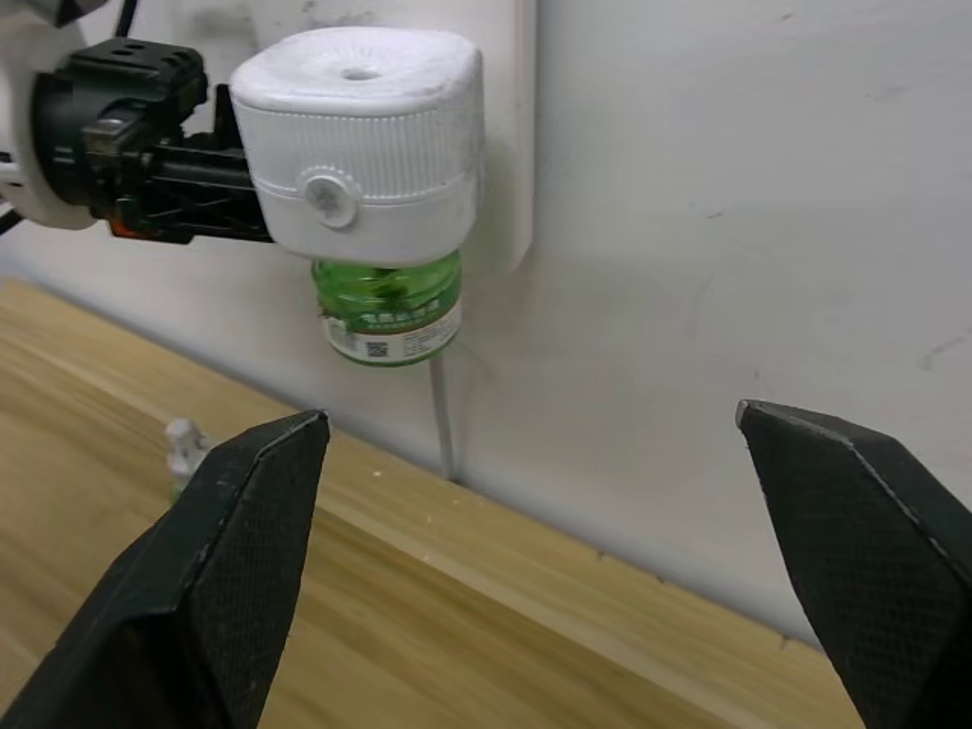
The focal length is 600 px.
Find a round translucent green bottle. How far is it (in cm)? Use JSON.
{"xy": [389, 318], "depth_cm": 17.6}
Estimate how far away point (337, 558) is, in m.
0.313
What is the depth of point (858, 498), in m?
0.072
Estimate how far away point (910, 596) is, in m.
0.063
